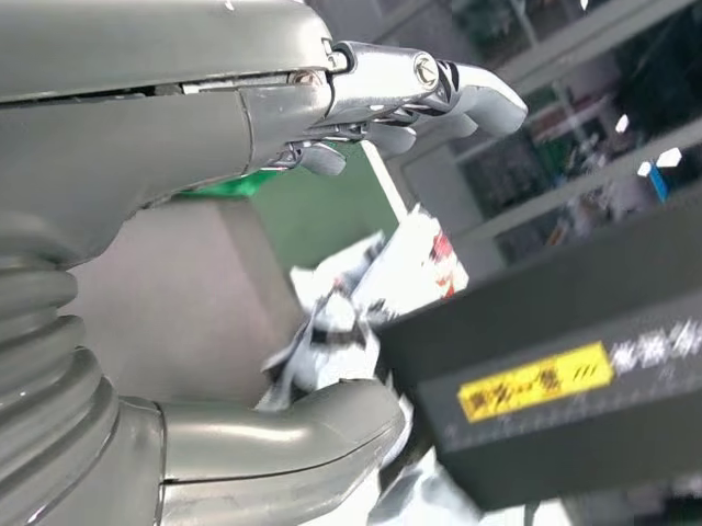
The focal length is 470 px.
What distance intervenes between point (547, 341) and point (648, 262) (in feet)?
0.238

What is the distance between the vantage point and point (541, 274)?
0.273 meters

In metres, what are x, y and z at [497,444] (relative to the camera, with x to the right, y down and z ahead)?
(0.097, 0.120, 0.302)

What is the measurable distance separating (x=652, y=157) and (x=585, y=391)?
2.410m

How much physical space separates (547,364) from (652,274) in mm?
79

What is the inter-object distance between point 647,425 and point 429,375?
134mm

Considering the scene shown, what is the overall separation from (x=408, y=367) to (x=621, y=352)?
0.135m

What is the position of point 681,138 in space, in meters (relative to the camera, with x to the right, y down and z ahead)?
(1.582, -0.597, 2.113)

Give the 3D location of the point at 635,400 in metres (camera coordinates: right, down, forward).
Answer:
(0.165, 0.080, 0.257)

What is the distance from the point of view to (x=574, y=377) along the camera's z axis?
0.272 meters

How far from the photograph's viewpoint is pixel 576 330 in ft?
0.877

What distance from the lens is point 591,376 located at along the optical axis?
0.267 metres

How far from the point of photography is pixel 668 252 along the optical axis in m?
0.239

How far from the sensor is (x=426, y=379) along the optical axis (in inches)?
12.58

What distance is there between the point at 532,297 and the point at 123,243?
0.251 meters

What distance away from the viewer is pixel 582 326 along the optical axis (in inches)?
10.45

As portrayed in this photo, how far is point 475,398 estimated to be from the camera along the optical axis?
30.4 cm

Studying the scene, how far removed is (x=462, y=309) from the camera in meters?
0.300
